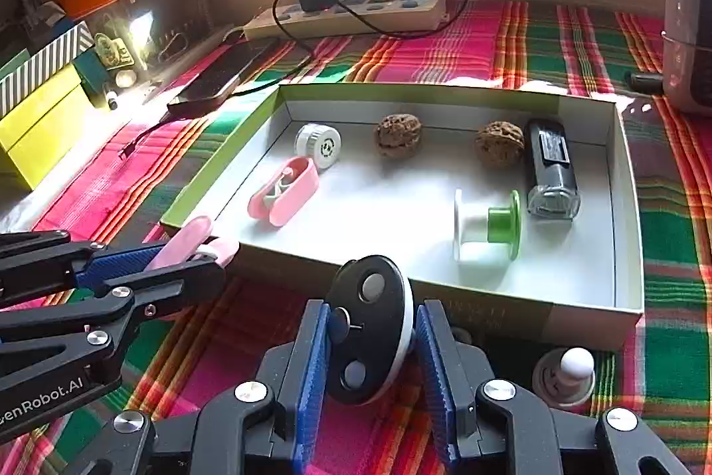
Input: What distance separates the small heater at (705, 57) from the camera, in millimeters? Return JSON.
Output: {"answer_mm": 200}
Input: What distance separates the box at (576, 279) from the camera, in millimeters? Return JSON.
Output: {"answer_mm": 176}
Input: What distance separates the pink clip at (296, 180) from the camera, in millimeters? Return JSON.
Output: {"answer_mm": 239}
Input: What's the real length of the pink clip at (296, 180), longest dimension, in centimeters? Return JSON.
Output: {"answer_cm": 4.7}
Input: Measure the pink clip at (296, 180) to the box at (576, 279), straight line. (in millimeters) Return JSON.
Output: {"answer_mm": 164}
